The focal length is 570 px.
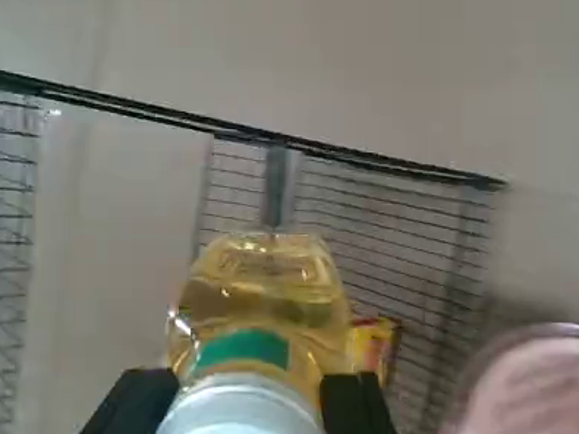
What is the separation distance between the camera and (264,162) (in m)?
0.65

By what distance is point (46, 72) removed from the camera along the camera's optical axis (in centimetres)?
101.0

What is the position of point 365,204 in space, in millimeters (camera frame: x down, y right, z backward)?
(-12, 75, -562)

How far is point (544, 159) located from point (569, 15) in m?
0.12

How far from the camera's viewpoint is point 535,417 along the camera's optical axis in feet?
1.23

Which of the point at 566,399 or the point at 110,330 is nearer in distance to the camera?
the point at 566,399

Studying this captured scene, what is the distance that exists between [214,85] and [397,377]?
1.365 feet

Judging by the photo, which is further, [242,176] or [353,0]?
[242,176]

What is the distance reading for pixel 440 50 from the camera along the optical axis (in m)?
0.52

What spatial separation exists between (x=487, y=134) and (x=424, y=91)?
0.08 m

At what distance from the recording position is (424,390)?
20.10 inches

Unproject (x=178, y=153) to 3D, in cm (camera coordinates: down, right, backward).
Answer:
(-8.5, -14.8, -75.4)

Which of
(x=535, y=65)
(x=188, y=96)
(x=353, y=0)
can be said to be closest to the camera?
(x=535, y=65)

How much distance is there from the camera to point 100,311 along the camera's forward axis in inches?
33.58

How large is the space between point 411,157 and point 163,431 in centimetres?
45.6

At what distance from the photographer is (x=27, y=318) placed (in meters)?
1.00

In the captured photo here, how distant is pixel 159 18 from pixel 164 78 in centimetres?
9.2

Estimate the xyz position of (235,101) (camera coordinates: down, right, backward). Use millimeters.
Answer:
(-140, -66, -690)

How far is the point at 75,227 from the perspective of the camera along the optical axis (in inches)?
35.97

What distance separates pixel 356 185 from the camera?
57.0cm

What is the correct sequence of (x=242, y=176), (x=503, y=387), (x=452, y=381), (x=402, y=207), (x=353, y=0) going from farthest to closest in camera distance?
1. (x=242, y=176)
2. (x=353, y=0)
3. (x=402, y=207)
4. (x=452, y=381)
5. (x=503, y=387)

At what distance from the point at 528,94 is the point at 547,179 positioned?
2.87 inches

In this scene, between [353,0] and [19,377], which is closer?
[353,0]
